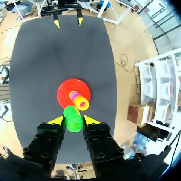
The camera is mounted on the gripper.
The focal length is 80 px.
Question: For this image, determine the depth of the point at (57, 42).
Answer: About 37.3 centimetres

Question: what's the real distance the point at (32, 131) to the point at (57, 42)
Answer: About 57.1 centimetres

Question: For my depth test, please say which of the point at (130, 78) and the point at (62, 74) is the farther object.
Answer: The point at (130, 78)

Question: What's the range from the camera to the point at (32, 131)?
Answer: About 34.9 centimetres

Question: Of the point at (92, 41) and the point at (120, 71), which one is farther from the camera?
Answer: The point at (120, 71)

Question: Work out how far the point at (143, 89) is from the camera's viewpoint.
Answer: About 139.3 centimetres

